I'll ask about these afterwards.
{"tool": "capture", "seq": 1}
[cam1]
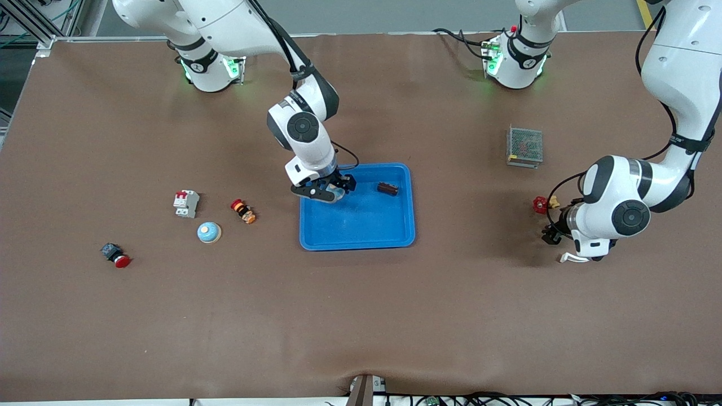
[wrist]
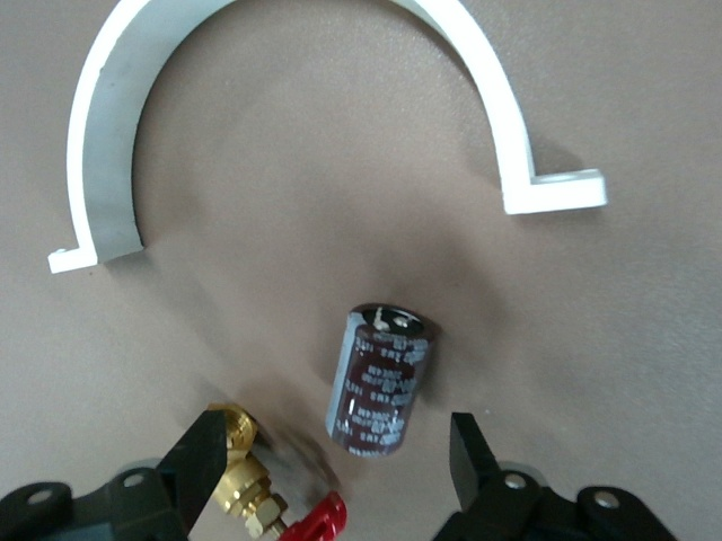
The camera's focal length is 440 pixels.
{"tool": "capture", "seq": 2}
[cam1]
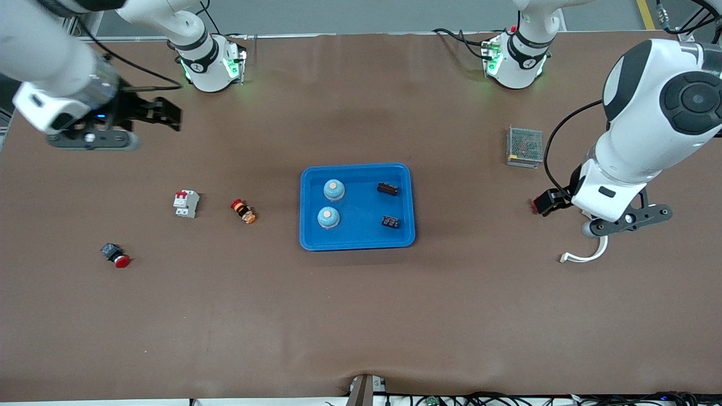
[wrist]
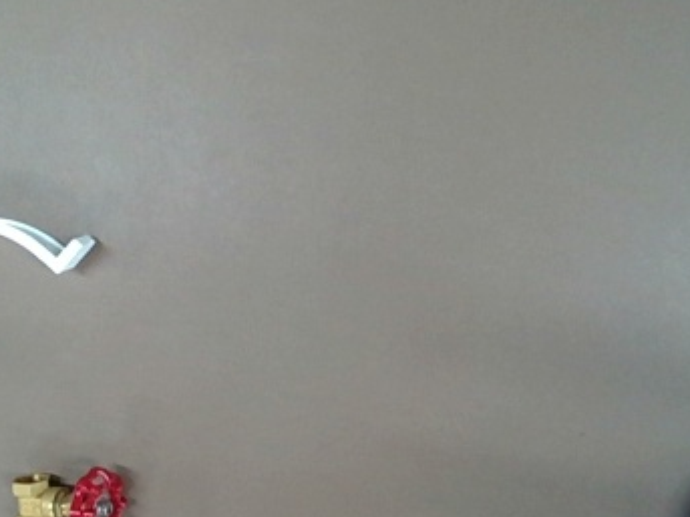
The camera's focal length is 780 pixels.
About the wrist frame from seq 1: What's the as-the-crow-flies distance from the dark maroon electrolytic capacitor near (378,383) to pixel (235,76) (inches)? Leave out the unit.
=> 4.7
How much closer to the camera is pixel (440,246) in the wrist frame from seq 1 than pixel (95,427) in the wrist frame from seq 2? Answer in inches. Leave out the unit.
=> 13.7
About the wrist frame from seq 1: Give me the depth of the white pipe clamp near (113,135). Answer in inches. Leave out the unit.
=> 6.3
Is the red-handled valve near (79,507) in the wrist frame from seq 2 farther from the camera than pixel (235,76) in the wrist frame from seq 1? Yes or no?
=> yes
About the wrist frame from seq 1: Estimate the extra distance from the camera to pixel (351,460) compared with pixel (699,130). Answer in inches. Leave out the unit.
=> 2.4
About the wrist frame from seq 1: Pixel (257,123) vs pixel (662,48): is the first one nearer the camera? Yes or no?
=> no
